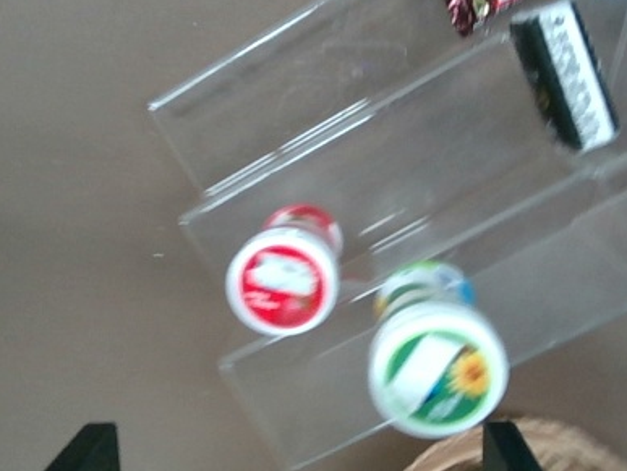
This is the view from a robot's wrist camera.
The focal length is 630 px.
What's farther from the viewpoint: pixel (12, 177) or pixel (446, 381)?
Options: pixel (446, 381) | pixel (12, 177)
pixel (12, 177)
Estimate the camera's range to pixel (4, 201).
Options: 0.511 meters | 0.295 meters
0.511 meters
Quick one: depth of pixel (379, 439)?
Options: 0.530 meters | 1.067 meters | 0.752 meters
0.530 meters
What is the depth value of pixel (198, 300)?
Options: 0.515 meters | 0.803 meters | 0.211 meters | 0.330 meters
0.515 meters
